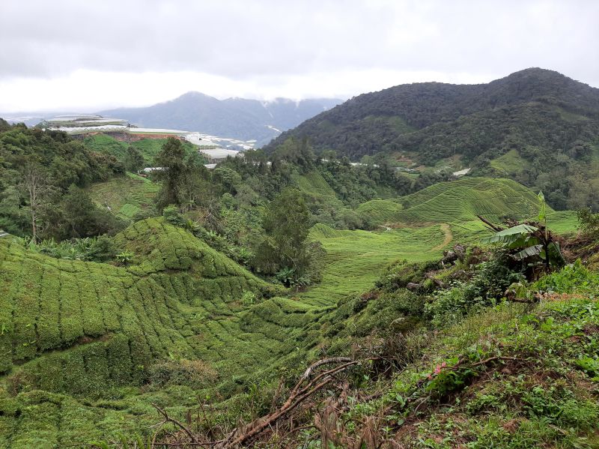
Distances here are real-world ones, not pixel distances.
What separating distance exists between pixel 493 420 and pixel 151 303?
1846cm

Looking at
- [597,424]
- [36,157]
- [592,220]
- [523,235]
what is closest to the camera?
[597,424]

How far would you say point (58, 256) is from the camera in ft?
66.2

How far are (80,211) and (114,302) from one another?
1780 cm

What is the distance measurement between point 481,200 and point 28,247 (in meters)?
68.0

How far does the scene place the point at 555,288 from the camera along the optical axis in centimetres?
559

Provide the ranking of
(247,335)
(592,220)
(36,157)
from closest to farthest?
(592,220) < (247,335) < (36,157)

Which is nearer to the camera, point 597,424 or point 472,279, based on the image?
point 597,424

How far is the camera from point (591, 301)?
449 centimetres

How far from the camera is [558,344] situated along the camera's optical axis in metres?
3.69

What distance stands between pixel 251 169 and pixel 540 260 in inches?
2438

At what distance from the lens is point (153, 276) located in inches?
793

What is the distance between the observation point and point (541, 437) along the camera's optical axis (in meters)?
2.80

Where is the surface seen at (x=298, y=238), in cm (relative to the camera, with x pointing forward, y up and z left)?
(3005, -123, 10)

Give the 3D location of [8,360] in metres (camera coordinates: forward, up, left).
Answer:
(11.77, -4.61, 9.83)

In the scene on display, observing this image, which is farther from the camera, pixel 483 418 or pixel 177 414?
pixel 177 414

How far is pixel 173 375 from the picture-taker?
45.2 ft

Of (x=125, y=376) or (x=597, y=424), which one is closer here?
(x=597, y=424)

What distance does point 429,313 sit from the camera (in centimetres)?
743

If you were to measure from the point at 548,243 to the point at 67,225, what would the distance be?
34.4m

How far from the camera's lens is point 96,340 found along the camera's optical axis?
554 inches

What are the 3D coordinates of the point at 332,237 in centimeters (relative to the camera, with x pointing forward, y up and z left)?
(5438, -199, -509)

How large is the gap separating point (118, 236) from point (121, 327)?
11.2 m
